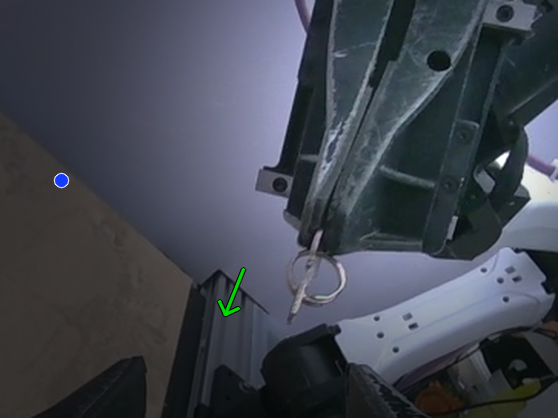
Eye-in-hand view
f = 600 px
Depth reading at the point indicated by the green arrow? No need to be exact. roughly 75 cm
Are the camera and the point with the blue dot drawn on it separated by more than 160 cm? no
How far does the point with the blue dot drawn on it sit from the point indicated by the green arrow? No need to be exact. roughly 25 cm
